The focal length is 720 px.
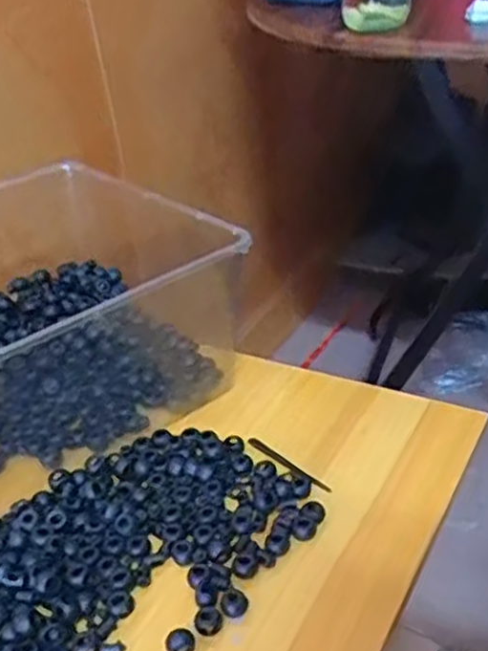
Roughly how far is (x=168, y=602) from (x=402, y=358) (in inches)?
45.29

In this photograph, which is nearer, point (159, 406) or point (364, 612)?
point (364, 612)

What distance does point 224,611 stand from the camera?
448mm

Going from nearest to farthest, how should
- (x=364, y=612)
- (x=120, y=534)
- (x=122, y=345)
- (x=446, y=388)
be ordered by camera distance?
(x=364, y=612), (x=120, y=534), (x=122, y=345), (x=446, y=388)

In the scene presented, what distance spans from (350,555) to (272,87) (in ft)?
3.028

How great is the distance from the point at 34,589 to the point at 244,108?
3.145 ft

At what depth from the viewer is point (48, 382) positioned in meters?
0.671

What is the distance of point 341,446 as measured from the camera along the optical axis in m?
0.580

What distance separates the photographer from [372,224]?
4.803 ft

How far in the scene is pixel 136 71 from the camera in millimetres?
981

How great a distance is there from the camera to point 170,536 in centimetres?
50.2

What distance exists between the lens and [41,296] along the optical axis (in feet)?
2.459

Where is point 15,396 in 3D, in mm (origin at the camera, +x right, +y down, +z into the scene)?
(-205, 65, 661)

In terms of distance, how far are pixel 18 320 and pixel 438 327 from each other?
1.014m

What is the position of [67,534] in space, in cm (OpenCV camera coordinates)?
(-12.5, 14.9, 50.7)

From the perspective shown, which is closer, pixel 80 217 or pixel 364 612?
pixel 364 612

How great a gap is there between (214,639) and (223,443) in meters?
0.172

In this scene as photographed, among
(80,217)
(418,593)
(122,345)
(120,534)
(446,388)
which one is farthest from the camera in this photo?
(446,388)

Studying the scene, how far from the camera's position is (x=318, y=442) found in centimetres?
58.5

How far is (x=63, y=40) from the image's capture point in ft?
3.030

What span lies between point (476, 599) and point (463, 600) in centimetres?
1.7

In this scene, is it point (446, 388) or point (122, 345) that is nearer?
point (122, 345)

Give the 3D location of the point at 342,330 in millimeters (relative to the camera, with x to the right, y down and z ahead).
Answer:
(209, 12, 1523)
